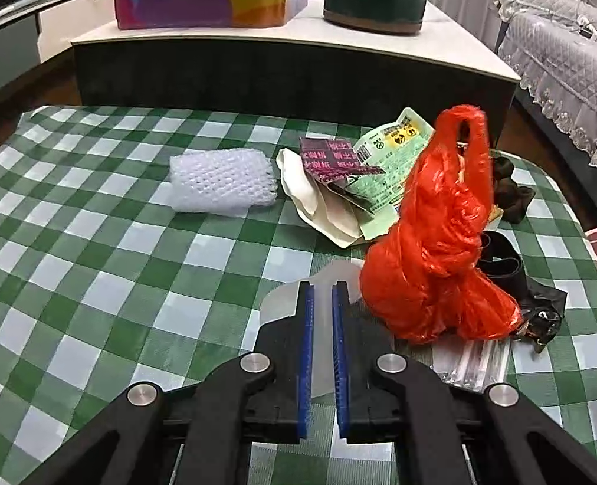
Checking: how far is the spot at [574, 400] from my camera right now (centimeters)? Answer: Roughly 17.9 centimeters.
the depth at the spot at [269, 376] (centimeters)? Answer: Close to 7.8 centimeters.
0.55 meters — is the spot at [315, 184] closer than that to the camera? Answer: yes
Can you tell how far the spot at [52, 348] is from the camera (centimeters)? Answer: Roughly 19.8 centimeters from the viewpoint.
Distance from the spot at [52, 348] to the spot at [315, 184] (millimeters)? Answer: 229 millimeters or so.
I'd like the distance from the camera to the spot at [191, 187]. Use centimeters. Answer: The camera is 27.5 centimeters from the spot at [191, 187].
